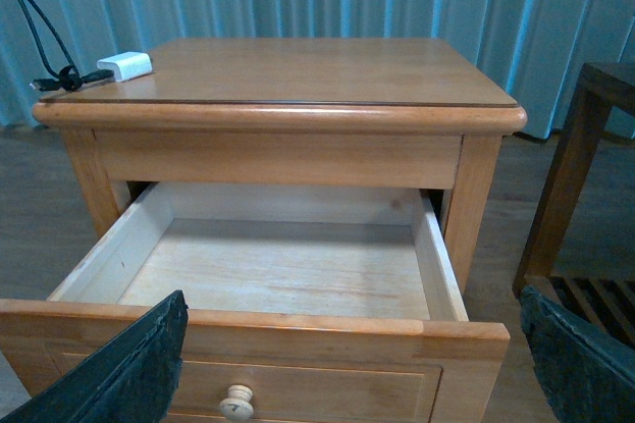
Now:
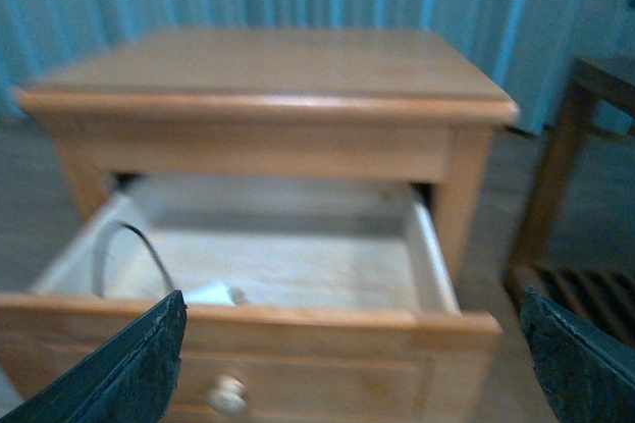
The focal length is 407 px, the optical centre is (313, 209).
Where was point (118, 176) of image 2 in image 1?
[130, 185]
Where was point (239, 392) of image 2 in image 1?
[246, 398]
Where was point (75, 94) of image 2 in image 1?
[90, 104]
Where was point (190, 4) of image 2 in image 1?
[201, 15]
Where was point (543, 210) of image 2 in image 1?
[555, 217]
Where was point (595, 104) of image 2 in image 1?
[606, 110]
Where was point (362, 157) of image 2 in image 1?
[370, 164]
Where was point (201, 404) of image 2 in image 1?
[209, 409]
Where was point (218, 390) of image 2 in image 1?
[226, 396]
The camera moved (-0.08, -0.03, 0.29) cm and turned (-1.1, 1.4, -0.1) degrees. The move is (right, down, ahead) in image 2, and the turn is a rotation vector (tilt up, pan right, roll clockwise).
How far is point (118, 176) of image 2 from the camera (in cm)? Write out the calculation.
Same point in image 1: (130, 185)
Lens distortion: small
With the camera's turn undone = (130, 185) rotated by (1.1, -1.4, 0.1) degrees = (118, 176)
Disparity in x = 118 - 118 = 0 px, too small to triangulate
Depth ≈ 46.9 cm
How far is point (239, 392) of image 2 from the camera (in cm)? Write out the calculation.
Same point in image 1: (246, 398)
Lens distortion: small
With the camera's turn undone = (246, 398) rotated by (1.1, -1.4, 0.1) degrees = (236, 389)
Disparity in x = 236 - 239 = -3 px, too small to triangulate
Depth ≈ 30.1 cm
